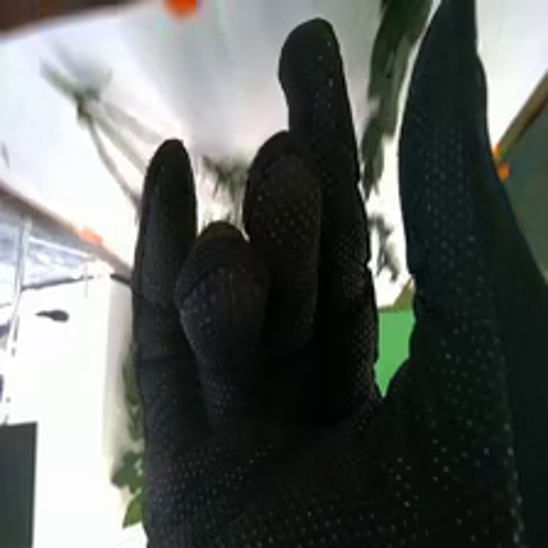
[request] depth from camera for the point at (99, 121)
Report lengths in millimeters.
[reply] 139 mm
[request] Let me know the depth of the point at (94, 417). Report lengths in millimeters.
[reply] 2576 mm
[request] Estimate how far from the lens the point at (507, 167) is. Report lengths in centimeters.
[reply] 18.5 cm
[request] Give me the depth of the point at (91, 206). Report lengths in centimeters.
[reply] 19.5 cm
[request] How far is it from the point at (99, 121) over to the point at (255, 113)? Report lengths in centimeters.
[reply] 7.9 cm
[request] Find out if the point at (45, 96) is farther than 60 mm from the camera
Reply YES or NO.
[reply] YES
